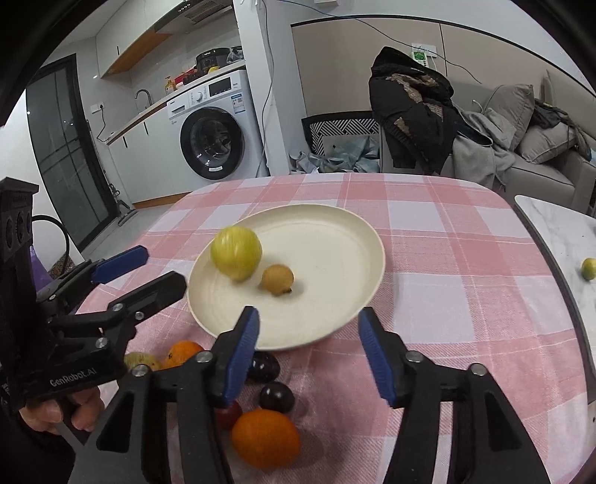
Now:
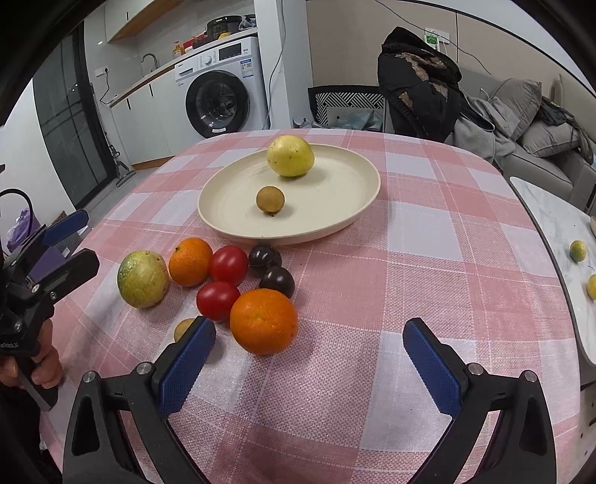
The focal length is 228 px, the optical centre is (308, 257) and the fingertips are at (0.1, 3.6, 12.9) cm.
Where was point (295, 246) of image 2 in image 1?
[294, 349]
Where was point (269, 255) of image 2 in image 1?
[265, 366]
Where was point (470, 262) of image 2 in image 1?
[483, 341]
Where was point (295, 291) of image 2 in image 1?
[297, 399]
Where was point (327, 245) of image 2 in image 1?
[329, 341]
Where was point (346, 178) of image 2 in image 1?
[346, 247]
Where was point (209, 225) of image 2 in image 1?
[201, 325]
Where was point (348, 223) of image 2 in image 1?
[351, 317]
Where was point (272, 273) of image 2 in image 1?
[271, 390]
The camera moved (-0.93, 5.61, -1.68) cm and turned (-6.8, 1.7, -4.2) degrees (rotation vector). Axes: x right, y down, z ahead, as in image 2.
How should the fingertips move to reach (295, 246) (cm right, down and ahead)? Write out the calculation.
In image 1: (294, 349)
Lens distortion: small
Without the rotation = (294, 349) rotated by (6.8, -1.7, 4.2) degrees = (282, 318)
Shift in y = 318 - 246 = 72 px
Pixels from centre = 318 - 257 = 61 px
Depth = (focal length * move down - pixels from centre * move ahead) / shift = (228 * 5.61 - 61 * (-1.68)) / 72 = (1279.08 - (-102.48)) / 72 = 1381.56 / 72 = 19.2 cm
Right of the camera = (x - centre x) * depth / focal length = (295 - 308) * 19.2 / 228 = -1.1 cm
Down from the camera = (y - centre y) * depth / focal length = (246 - 257) * 19.2 / 228 = -0.9 cm
From the fingertips = (right, down, depth) - fingertips = (-1.1, -0.9, 19.2) - (0.1, 3.6, 12.9) = (-1.2, -4.5, 6.3) cm
Would closing now pinch that exact spot? no
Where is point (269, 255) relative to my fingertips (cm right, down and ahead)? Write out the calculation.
In image 1: (265, 366)
Lens distortion: too large to triangulate
Depth: about 16.3 cm
Right of the camera = (x - centre x) * depth / focal length = (269 - 308) * 16.3 / 228 = -2.8 cm
Down from the camera = (y - centre y) * depth / focal length = (255 - 257) * 16.3 / 228 = -0.1 cm
From the fingertips = (right, down, depth) - fingertips = (-2.8, -0.1, 16.3) - (0.1, 3.6, 12.9) = (-2.9, -3.7, 3.4) cm
Would closing now pinch that exact spot? no
